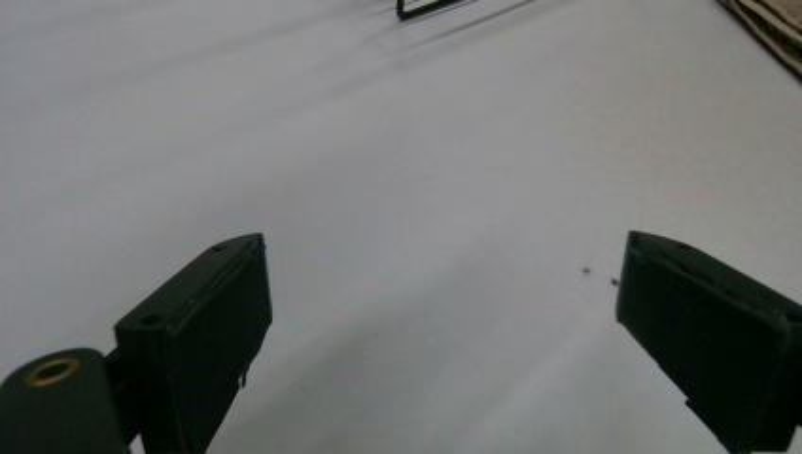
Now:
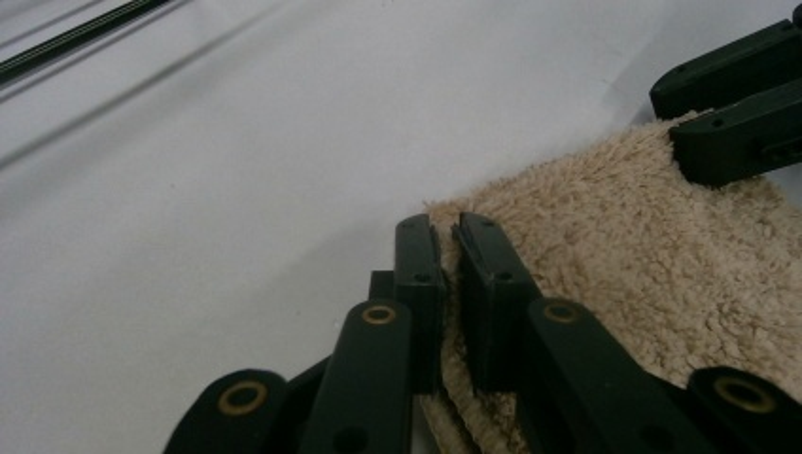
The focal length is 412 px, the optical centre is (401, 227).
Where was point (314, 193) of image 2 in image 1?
[668, 20]
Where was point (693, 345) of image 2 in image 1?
out of view
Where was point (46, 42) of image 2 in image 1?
out of view
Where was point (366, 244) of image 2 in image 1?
[696, 36]
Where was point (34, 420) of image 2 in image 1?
[595, 53]
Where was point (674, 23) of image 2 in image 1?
out of view
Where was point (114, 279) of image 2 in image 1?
[602, 28]
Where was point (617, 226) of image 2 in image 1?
out of view
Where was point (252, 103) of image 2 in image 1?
out of view
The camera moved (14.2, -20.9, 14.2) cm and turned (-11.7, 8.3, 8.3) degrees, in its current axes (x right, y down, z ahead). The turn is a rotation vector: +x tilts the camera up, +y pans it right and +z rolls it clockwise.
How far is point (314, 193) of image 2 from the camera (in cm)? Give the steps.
Match in image 1: (668, 20)
Lens distortion: small
With the camera's turn undone = (668, 20) rotated by (11.7, -8.3, -8.3) degrees = (581, -113)
Disparity in y = -113 - 193 = -306 px
Pixels from centre = -113 - 227 = -340 px
Depth = (focal length * move down - pixels from centre * move ahead) / disparity = (412 * (-20.9) - (-340) * 14.2) / (-306) = (-8610.8 - (-4828)) / (-306) = -3782.8 / (-306) = 12.4 cm
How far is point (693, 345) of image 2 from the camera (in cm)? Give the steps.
Match in image 1: out of view, so can't triangulate
Estimated depth ~ 9.1 cm
